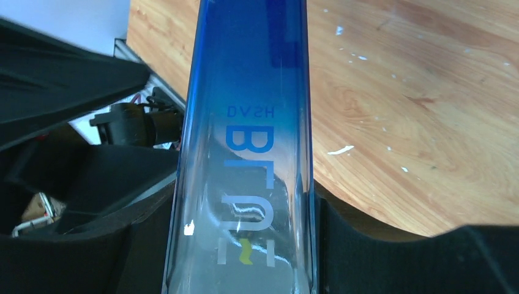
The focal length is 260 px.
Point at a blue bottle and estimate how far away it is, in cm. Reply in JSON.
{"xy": [242, 246], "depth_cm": 10.1}
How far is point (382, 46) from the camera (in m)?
0.27
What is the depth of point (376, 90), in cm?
27.8
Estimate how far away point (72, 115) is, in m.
0.11
